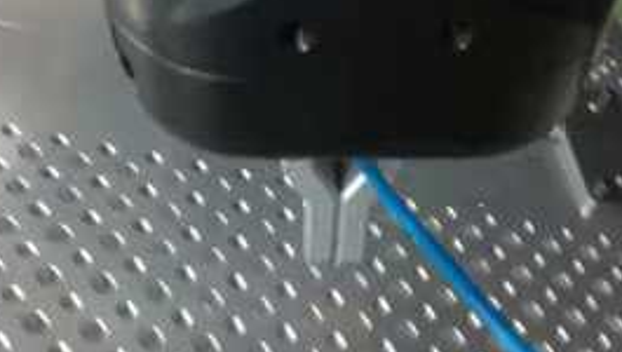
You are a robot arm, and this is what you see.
Operator: From where the camera is, is the spot at pixel x=411, y=177 the more distant one compared to the tabletop near x=10, y=317? Return a boolean.
Robot: true
Operator: From where the camera is, is the spot at pixel x=536, y=202 the more distant one compared to the spot at pixel x=578, y=320? Return a boolean.
Robot: true
Operator: From where the camera is, is the spot at pixel x=179, y=303 the more distant one compared to the spot at pixel x=595, y=221? Return a boolean.
Robot: false
Operator: Distance of the spot at pixel x=55, y=191 from the lens, in centimeters?
Robot: 28.6
Operator: Along the viewing direction, how far away is the spot at pixel x=264, y=174, in centimeters?
Robot: 32.4
Operator: Could you tell me how far apart the tabletop near x=10, y=317 and the spot at pixel x=595, y=221 really are, in centimeters?
Robot: 27.6
